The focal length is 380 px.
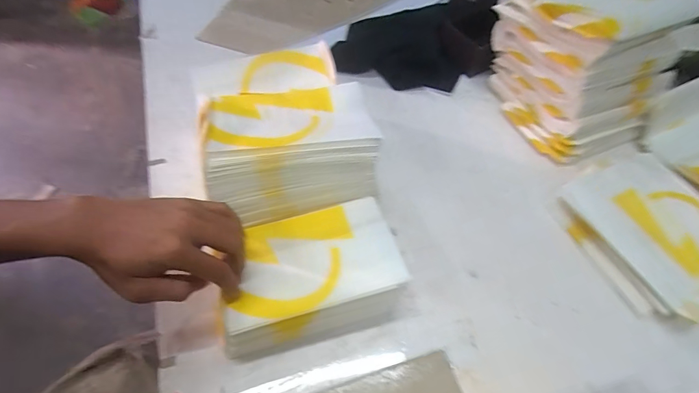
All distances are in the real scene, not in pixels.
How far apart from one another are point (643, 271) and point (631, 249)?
2.8 cm

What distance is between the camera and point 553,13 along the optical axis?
1.590 feet

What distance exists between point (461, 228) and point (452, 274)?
71mm

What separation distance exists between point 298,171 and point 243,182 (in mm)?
56

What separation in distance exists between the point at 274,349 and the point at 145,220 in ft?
0.601

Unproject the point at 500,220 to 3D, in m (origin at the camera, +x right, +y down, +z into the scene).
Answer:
(0.204, 0.032, 0.508)

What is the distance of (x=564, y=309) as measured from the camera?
1.446 feet

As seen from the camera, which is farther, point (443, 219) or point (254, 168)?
point (443, 219)

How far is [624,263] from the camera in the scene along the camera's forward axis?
0.467 metres

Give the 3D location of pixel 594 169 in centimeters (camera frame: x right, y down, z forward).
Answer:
(35.3, -3.8, 54.2)

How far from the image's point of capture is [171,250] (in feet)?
0.968

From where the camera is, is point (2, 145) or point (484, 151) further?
point (2, 145)

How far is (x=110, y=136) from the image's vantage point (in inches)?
54.83

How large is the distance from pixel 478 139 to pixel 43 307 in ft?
4.010

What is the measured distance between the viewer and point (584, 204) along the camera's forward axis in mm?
511

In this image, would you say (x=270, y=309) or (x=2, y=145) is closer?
(x=270, y=309)

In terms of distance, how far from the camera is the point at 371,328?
16.30 inches

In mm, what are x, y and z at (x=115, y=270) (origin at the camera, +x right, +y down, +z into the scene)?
(-185, 59, 297)

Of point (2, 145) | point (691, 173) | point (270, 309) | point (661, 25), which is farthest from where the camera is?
point (2, 145)

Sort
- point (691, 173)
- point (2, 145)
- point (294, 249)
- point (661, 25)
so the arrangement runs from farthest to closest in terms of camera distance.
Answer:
1. point (2, 145)
2. point (691, 173)
3. point (661, 25)
4. point (294, 249)

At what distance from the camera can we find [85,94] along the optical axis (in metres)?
1.459

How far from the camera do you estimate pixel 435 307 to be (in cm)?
43.2

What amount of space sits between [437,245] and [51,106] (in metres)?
1.626
